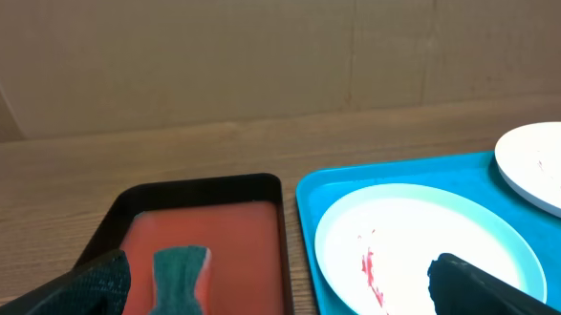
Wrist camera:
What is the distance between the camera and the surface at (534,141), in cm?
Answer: 40 cm
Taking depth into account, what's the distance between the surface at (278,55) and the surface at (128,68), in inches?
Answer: 11 in
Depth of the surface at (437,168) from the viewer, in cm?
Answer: 41 cm
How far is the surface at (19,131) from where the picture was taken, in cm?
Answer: 61 cm
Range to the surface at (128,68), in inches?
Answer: 22 in
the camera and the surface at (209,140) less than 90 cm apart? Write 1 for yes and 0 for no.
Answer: 1
